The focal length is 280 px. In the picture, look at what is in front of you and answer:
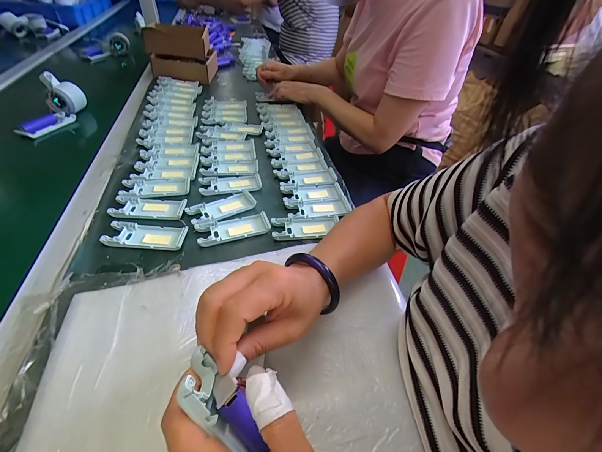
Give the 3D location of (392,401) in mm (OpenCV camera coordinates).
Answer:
(86, 165, 265)

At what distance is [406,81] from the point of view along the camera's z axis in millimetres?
534

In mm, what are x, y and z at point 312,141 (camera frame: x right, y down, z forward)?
(26, -183, 611)

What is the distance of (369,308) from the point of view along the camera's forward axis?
1.106 feet

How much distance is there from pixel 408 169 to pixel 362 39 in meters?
0.324

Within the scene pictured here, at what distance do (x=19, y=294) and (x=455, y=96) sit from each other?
33.28 inches

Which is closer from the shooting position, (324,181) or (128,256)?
(128,256)

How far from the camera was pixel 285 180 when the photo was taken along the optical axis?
1.708 ft

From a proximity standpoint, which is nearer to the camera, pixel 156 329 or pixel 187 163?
pixel 156 329

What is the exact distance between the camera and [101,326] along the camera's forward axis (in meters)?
0.293

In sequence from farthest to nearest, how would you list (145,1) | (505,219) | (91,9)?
(91,9)
(145,1)
(505,219)

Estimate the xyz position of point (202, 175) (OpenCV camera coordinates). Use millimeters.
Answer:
(-176, -91, 504)

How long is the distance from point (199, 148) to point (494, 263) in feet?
1.728

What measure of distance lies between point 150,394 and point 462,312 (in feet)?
0.921

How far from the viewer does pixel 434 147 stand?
72.4cm

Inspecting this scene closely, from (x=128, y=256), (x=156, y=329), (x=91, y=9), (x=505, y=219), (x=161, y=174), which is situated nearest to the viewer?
(x=505, y=219)

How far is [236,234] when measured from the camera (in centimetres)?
41.3

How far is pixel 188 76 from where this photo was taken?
32.47 inches

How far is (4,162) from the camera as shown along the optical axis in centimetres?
113.4

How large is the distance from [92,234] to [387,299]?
0.405 meters

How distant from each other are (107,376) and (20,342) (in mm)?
105

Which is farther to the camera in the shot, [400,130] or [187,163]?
[400,130]

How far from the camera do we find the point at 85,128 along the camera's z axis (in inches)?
25.68
